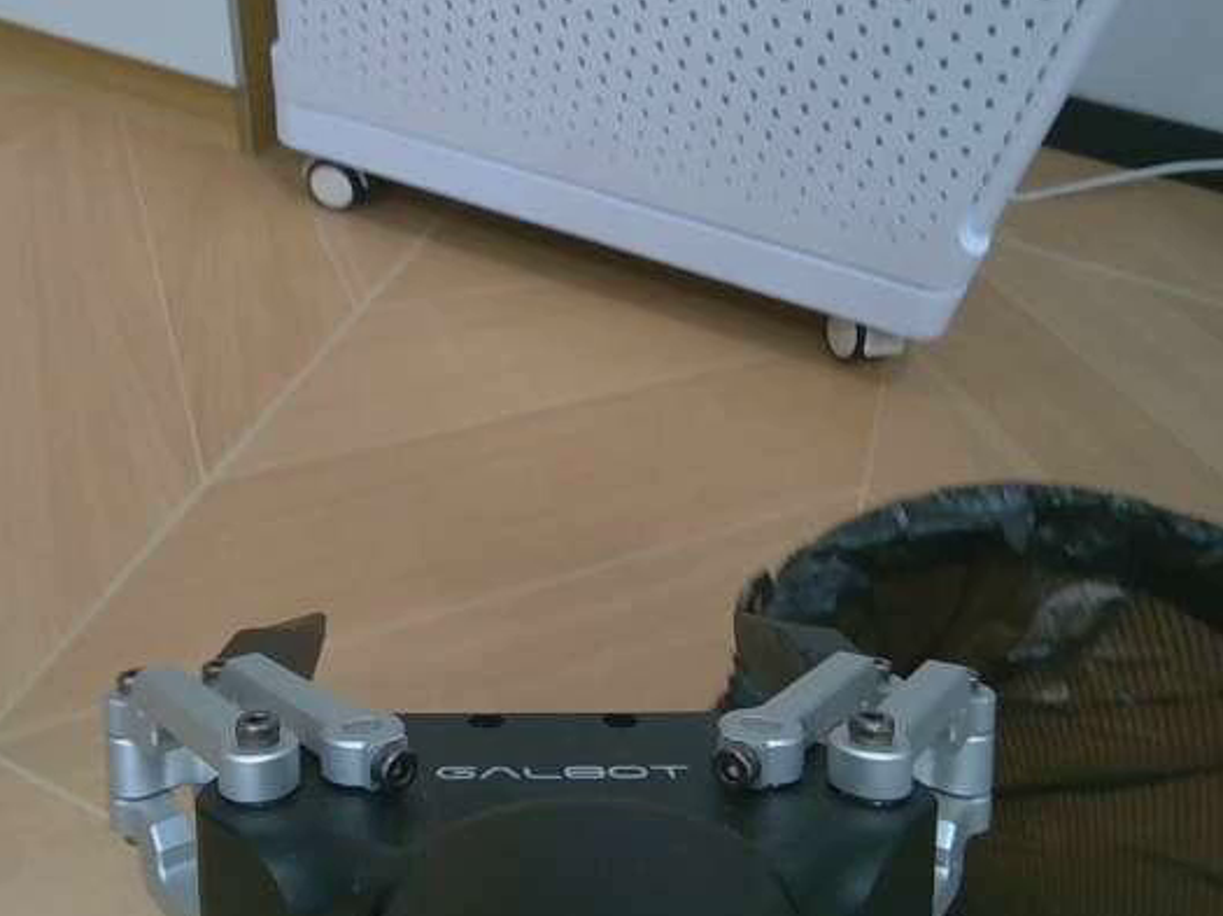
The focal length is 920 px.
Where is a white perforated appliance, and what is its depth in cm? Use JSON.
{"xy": [779, 73], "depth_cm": 58.6}
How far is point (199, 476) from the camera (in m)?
0.60
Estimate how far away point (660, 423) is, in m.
0.67
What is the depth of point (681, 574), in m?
0.58
